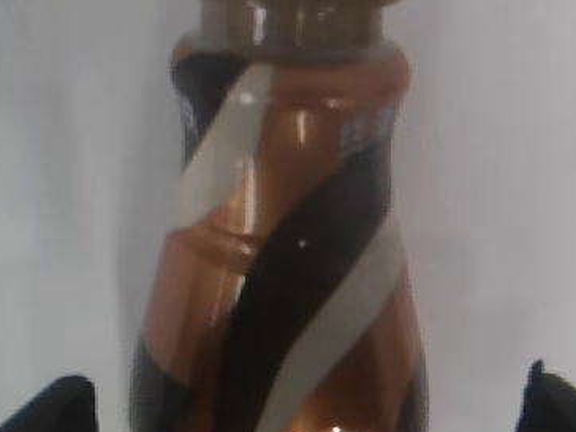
1. Which of pixel (252, 421) and pixel (83, 284) is at the front, depth-wise?
Comparing pixel (252, 421) with pixel (83, 284), the nearer to the camera is pixel (252, 421).
2. How far are pixel (268, 377) and pixel (252, 421) from each other (centimeters)?
Going straight from pixel (268, 377) to pixel (252, 421) covers 0.8 cm.
3. Pixel (268, 377): less than 20 cm from camera? Write 1 for yes and 0 for no.
1
4. What is the distance between the camera and pixel (279, 212) (centimeters)?
Looking through the camera, pixel (279, 212) is about 11.6 cm away.
5. Between pixel (211, 125) and pixel (279, 212), how far is it (centimeters)?
Pixel (279, 212) and pixel (211, 125) are 1.7 cm apart.
6. Find the distance between pixel (211, 125) and the camera. Use centimeters.
Pixel (211, 125) appears at a camera distance of 11.8 cm.
7. Depth-wise, pixel (236, 57) or pixel (15, 358): which comes first?
For pixel (236, 57) versus pixel (15, 358), closer to the camera is pixel (236, 57).
